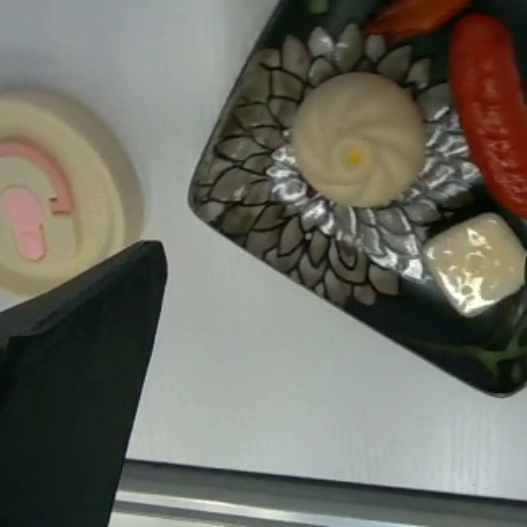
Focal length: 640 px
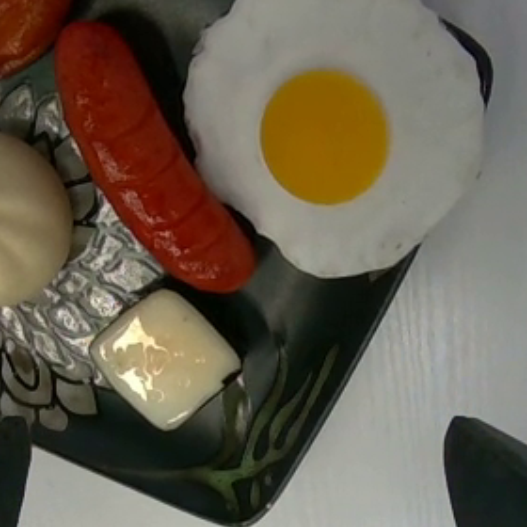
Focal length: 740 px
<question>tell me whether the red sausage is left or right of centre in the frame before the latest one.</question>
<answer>right</answer>
